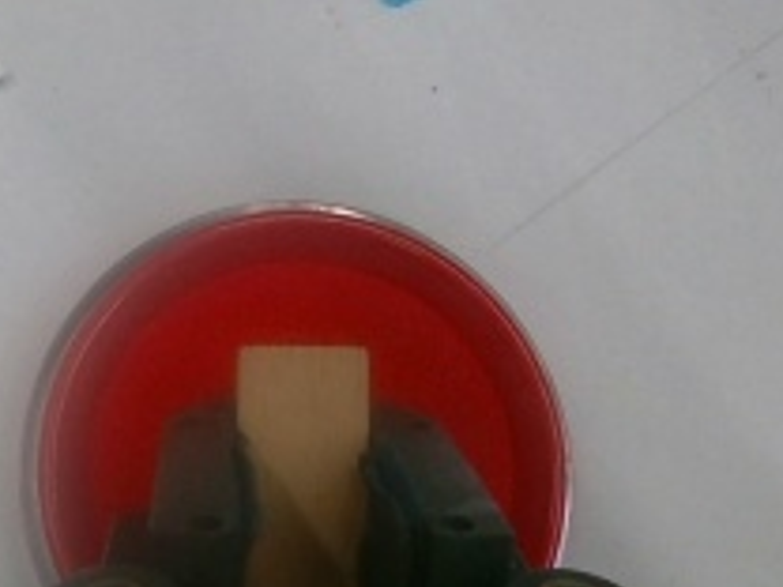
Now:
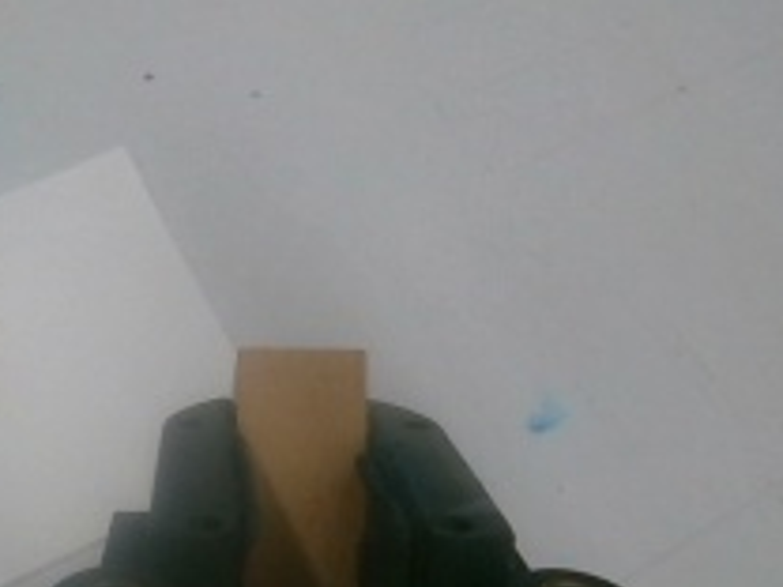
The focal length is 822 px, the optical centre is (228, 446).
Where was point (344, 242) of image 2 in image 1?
out of view
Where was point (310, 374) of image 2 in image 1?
moved
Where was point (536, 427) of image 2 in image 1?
out of view
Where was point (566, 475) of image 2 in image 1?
[444, 67]
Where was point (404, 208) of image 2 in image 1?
out of view
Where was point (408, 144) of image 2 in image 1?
out of view
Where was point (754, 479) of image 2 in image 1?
[720, 49]
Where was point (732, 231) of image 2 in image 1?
out of view
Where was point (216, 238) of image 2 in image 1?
out of view
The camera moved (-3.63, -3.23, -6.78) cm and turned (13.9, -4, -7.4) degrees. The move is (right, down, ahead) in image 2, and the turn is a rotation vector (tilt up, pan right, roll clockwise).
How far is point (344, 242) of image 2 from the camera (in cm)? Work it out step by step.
Match in image 1: out of view, so can't triangulate
Estimated depth ≈ 23.7 cm
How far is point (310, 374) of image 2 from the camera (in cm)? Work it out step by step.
Match in image 1: it moved, so can't triangulate
Estimated depth ≈ 9.7 cm
